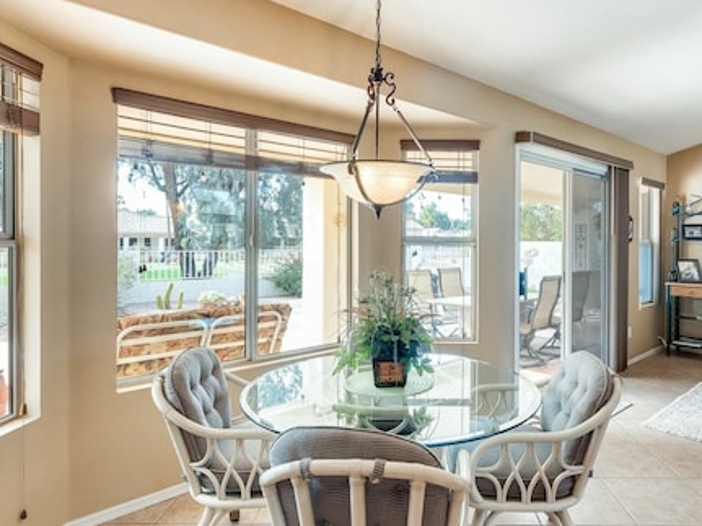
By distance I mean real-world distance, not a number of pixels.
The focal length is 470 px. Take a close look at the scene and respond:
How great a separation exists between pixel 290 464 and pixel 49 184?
1.90 meters

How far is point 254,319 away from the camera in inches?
123

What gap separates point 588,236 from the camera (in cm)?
472

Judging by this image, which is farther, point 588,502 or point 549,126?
point 549,126

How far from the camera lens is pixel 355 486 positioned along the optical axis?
1.13m

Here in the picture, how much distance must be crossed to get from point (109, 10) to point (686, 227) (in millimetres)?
6249

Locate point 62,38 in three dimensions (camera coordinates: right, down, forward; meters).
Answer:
(-1.25, -0.99, 2.20)

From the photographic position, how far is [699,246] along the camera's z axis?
5423 mm

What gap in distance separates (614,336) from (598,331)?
0.17 meters

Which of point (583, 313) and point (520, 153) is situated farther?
point (583, 313)

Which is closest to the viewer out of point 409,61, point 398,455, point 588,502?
point 398,455

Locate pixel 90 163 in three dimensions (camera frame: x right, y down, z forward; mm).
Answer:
(-1278, -503, 2517)

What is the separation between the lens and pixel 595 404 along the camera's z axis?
5.65 feet

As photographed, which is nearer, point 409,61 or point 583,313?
point 409,61

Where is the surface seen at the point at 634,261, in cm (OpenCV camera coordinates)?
(337, -2, 520)

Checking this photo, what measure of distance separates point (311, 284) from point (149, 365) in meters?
1.10

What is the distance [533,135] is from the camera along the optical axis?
3632mm

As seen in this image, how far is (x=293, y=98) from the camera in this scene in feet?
9.63

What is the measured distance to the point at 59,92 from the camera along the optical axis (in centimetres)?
239

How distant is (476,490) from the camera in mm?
1829

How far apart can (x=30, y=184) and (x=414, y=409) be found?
1.98 meters

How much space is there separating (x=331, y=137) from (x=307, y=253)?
83 centimetres

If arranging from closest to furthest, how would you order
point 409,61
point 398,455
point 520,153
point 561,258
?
point 398,455 → point 409,61 → point 520,153 → point 561,258
